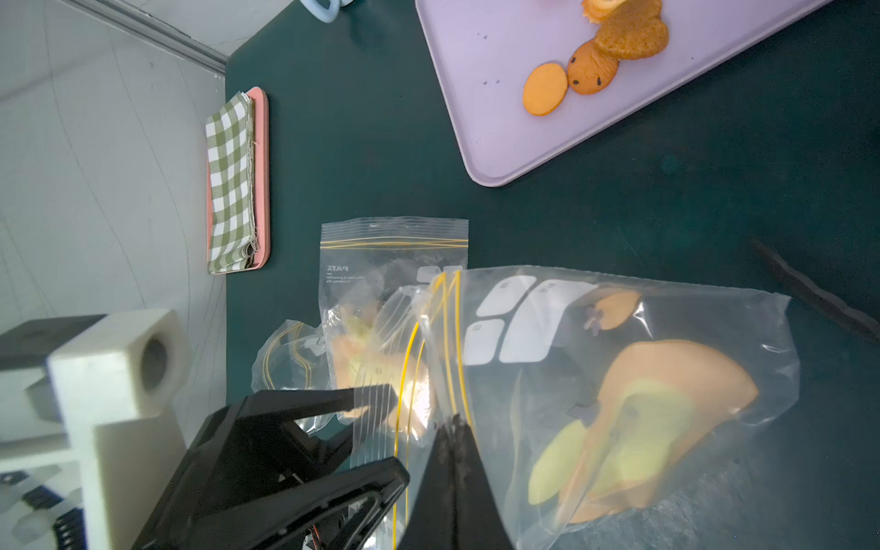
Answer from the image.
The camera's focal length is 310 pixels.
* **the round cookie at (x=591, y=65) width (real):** 42 millimeters.
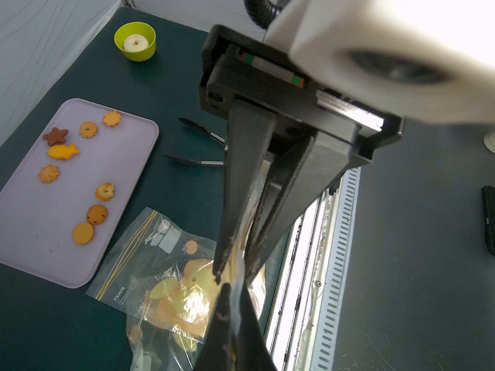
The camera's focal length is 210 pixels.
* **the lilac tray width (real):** 273 millimeters.
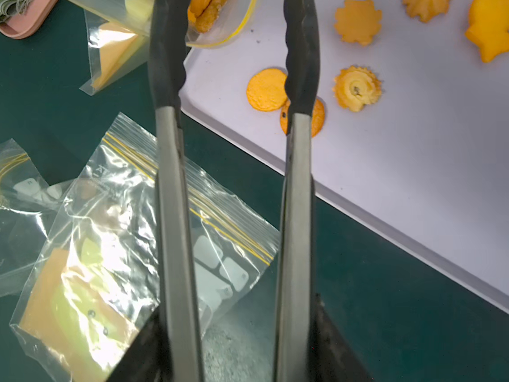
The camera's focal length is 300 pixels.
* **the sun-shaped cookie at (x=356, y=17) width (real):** 41 millimeters.
